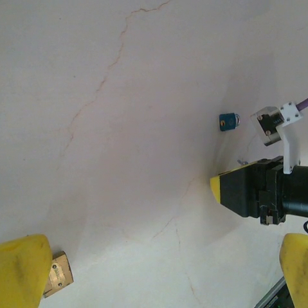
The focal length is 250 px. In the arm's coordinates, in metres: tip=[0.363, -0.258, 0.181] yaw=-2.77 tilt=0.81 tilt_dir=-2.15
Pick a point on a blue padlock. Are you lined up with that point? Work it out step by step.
Blue padlock: pixel (229, 121)
Where the gripper would land, going straight down: (43, 194)
Gap right in the picture ≈ 0.248 m
Gap up in the picture ≈ 0.077 m
Picture right, in the arm's axes = (cos(yaw), sin(yaw)) = (cos(-2.77), sin(-2.77)) = (-0.932, -0.363)
Picture up, in the arm's axes = (-sin(yaw), cos(yaw)) = (0.363, -0.932)
Move = gap right * picture right + gap up * picture up = 0.248 * (-0.932, -0.363) + 0.077 * (0.363, -0.932) = (-0.203, -0.162) m
Goal = tip + move = (0.363, -0.258) + (-0.203, -0.162) = (0.160, -0.420) m
Length of the move = sqrt((-0.203)^2 + (-0.162)^2) = 0.260 m
Lined up (within 0.02 m)? 0.260 >= 0.02, so no
